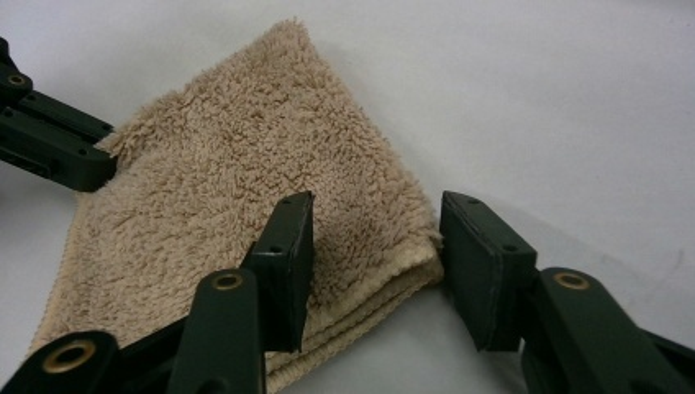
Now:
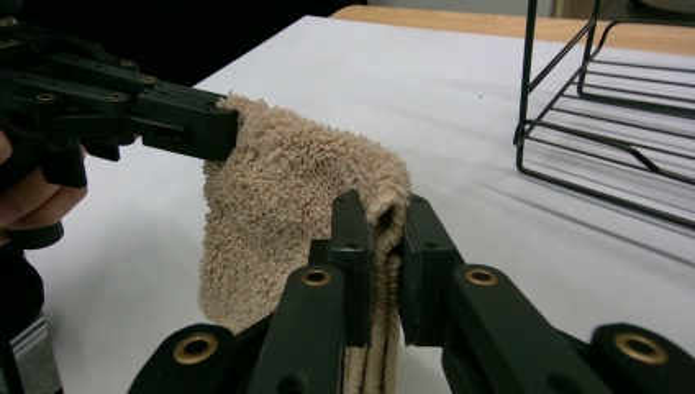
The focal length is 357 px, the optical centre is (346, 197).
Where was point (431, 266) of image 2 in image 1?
on the gripper
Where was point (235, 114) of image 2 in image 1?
moved
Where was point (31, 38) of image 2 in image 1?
moved
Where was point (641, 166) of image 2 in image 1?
out of view
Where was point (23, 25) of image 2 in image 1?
moved
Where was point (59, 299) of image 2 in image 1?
out of view
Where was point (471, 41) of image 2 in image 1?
out of view
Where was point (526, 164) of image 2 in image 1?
out of view
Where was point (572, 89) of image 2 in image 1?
out of view
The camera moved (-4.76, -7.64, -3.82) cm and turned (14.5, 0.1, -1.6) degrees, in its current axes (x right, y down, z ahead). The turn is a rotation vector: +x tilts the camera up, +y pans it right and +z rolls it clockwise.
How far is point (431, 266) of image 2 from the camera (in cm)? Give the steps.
Match in image 1: it moves with the camera, so can't triangulate
Depth: about 7.6 cm
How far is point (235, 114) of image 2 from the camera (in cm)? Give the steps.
Match in image 1: it moved, so can't triangulate
Depth: about 15.1 cm
